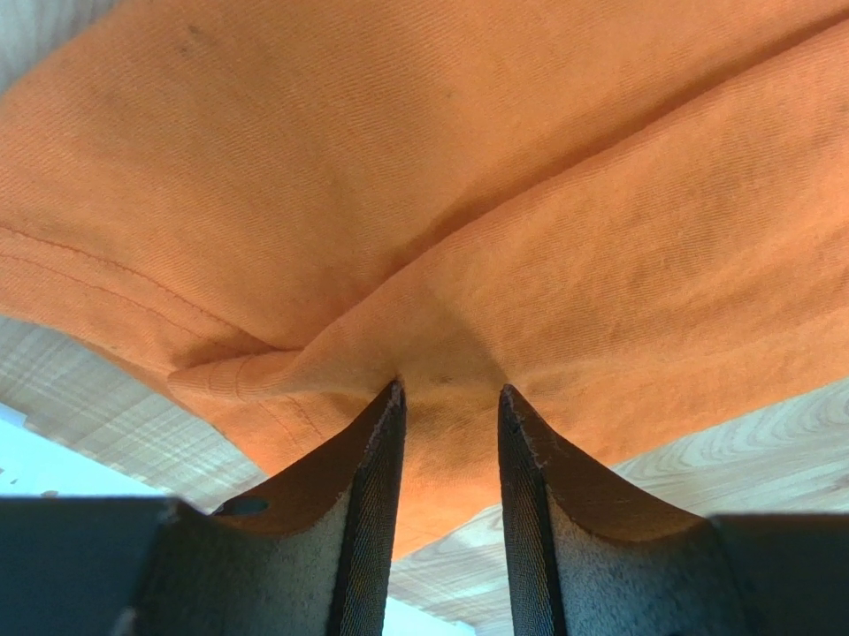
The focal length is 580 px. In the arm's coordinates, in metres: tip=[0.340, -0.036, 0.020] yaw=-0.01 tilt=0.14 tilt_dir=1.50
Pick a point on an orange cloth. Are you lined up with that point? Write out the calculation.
Orange cloth: pixel (644, 206)
Where the gripper would land: (451, 390)
Gap right in the image ≈ 0.039 m
Gap up in the image ≈ 0.053 m
Image right, in the arm's axes = (cos(yaw), sin(yaw)) = (cos(-0.01), sin(-0.01)) = (1.000, -0.010)
Image up, in the arm's axes = (-sin(yaw), cos(yaw)) = (0.010, 1.000)
Move = gap right * image right + gap up * image up = 0.039 * (1.000, -0.010) + 0.053 * (0.010, 1.000) = (0.040, 0.053) m
Goal = tip + move = (0.340, -0.036) + (0.040, 0.053) = (0.380, 0.017) m
Length of the move = sqrt(0.040^2 + 0.053^2) = 0.066 m
Lined up (within 0.02 m)? 0.066 >= 0.02, so no
